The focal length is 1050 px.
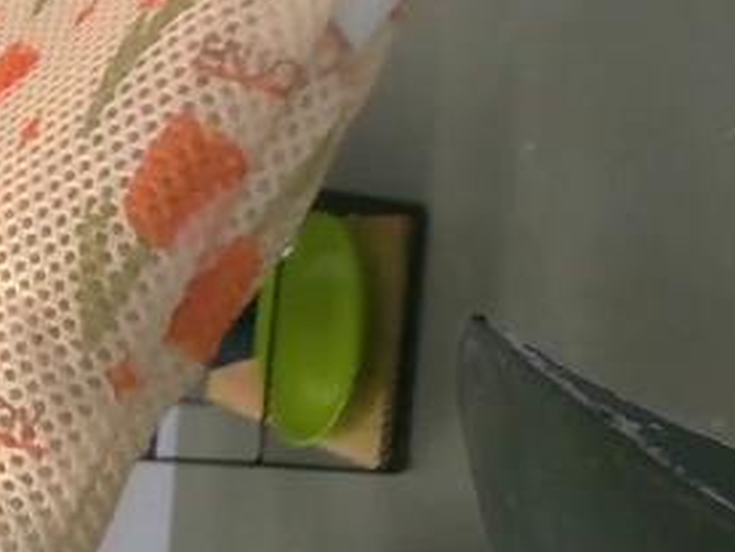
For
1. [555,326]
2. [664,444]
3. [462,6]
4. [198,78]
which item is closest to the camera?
[664,444]

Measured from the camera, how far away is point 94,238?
0.169 m

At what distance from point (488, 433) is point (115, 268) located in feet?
0.212

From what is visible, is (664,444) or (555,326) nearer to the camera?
(664,444)

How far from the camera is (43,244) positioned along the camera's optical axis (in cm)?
17.2

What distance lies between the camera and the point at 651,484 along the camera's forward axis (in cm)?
10.3

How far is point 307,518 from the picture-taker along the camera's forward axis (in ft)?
2.421

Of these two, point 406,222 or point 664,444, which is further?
point 406,222

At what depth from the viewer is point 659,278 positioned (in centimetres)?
47.8

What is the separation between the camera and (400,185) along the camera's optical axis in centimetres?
67.2

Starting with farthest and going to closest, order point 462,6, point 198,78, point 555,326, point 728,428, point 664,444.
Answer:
point 462,6 > point 555,326 > point 728,428 > point 198,78 > point 664,444

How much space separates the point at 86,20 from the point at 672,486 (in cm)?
15.0

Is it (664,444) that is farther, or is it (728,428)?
(728,428)

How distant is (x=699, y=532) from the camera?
9.3 centimetres

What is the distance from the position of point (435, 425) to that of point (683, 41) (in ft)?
0.830

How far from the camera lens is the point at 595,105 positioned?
1.717ft

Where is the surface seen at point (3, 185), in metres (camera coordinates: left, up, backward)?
(0.067, 0.017, -0.185)

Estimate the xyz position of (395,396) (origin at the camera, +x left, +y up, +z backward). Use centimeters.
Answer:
(-1.4, -7.0, -63.9)

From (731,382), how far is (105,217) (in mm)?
331

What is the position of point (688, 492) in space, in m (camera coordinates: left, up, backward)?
(-0.027, -0.018, -0.097)

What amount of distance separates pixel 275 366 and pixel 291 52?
553 millimetres

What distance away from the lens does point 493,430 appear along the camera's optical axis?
14.4 centimetres

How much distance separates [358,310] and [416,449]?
0.285ft
